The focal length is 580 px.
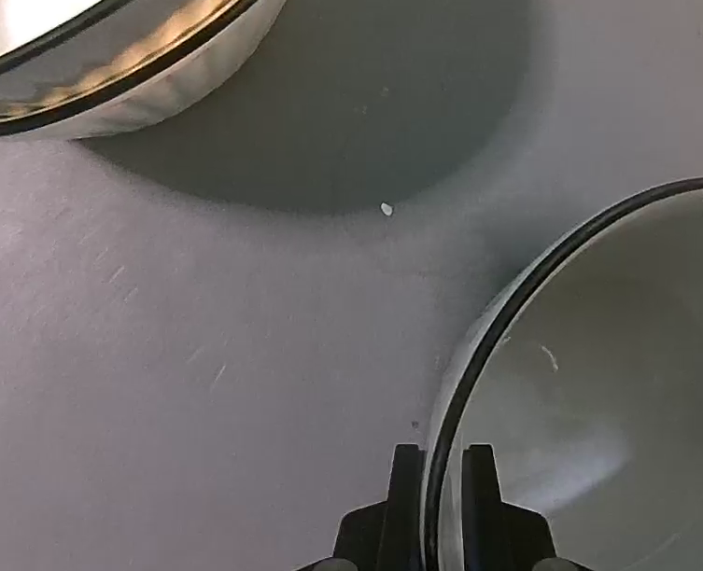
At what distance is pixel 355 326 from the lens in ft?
0.449

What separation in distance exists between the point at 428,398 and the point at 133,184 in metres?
0.090

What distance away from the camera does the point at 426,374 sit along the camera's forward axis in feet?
0.452

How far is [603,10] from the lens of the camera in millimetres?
141

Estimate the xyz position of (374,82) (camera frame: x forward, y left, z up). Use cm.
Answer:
(13.7, -0.5, 5.1)

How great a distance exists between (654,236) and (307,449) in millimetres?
96

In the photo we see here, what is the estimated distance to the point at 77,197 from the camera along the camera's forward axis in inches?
5.23

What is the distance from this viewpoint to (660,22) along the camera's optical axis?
0.467ft

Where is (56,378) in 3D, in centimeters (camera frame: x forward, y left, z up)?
(13.2, 7.6, -2.2)

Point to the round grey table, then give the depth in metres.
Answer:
(86,355), 0.133 metres

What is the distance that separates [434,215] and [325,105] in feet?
0.126

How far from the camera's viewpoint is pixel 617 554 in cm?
12.4

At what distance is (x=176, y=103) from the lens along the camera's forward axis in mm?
120

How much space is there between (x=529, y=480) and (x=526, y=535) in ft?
0.158

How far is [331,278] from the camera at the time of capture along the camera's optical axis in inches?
5.38
